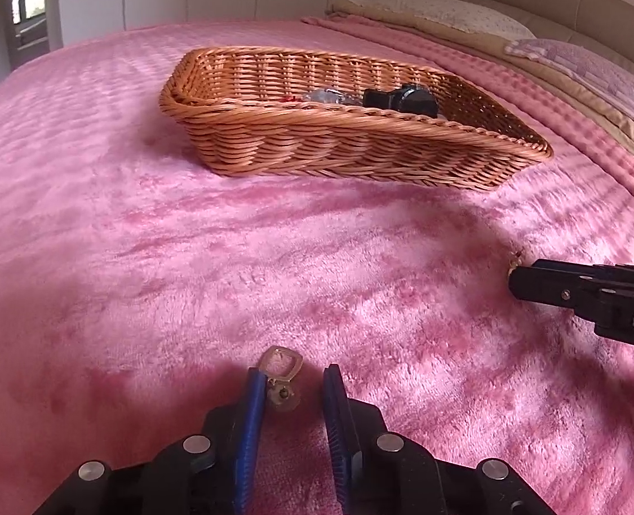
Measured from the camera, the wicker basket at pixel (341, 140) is 20 centimetres away.
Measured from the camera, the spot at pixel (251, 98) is 31 centimetres away.
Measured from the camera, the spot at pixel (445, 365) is 14 centimetres away.
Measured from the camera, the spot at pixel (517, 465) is 10 centimetres away.
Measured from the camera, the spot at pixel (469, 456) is 11 centimetres away.
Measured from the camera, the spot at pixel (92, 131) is 26 centimetres away.
